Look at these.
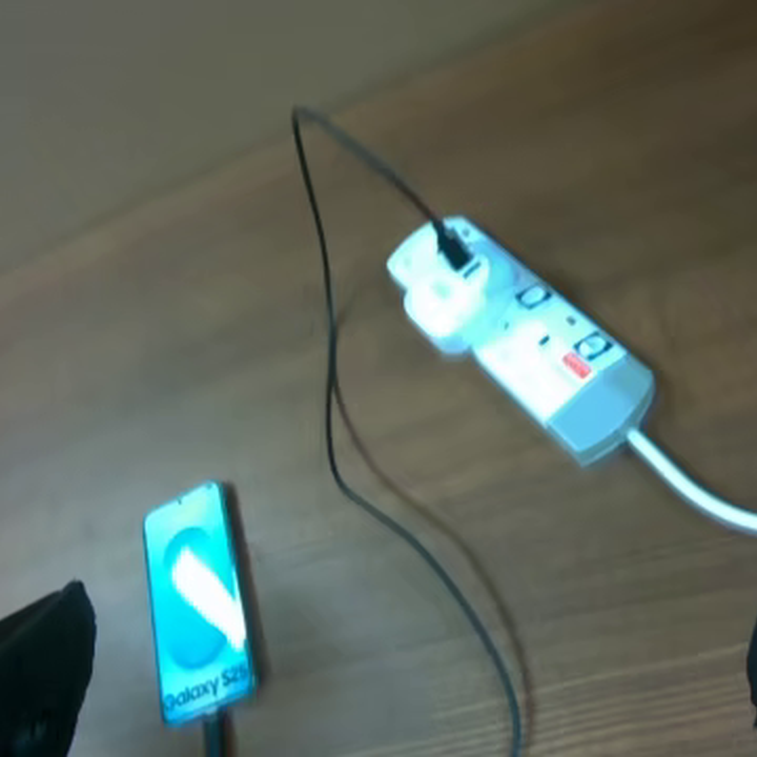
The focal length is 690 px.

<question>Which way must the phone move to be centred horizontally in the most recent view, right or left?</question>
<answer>right</answer>
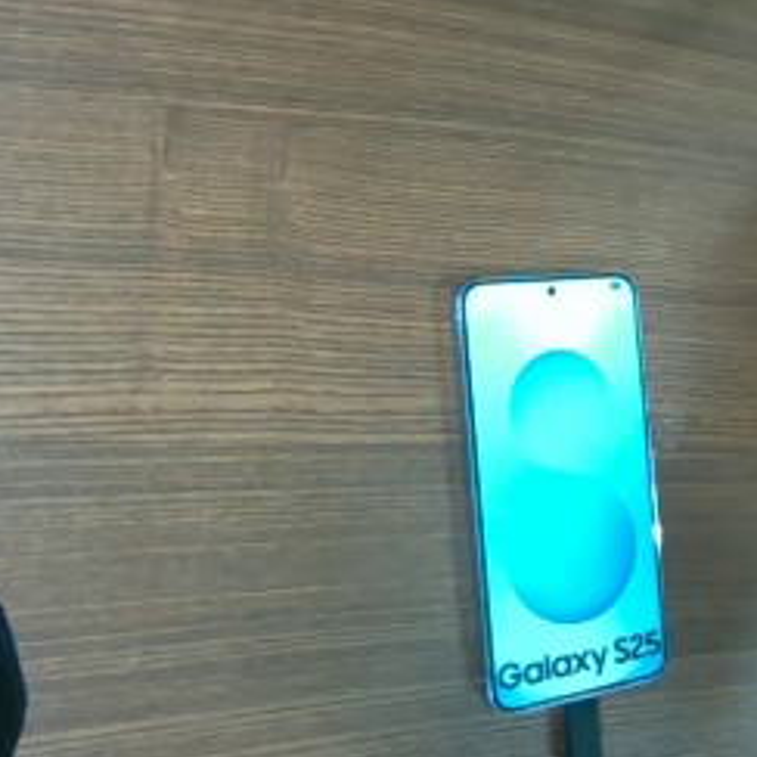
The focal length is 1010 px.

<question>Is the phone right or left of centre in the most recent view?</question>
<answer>right</answer>
